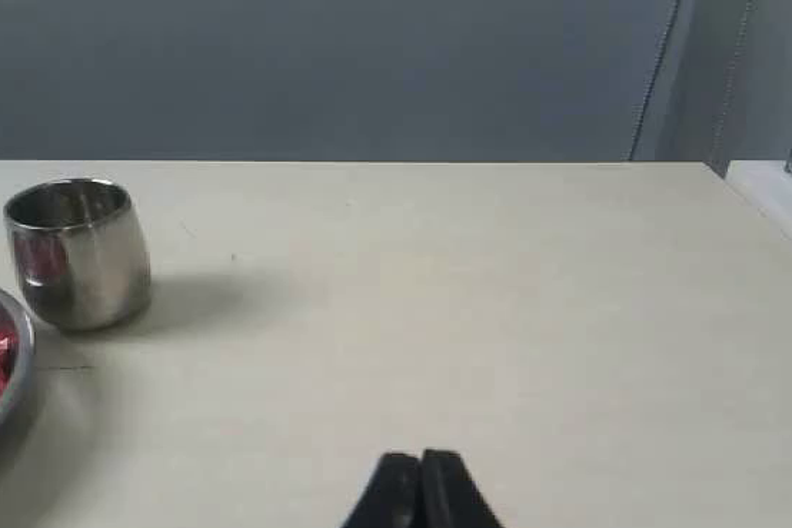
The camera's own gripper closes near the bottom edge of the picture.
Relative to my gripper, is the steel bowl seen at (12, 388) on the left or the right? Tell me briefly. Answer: Easy: left.
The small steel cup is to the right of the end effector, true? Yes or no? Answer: No
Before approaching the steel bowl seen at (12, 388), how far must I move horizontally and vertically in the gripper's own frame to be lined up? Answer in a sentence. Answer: It's 18.9 cm to the left and 7.7 cm down.
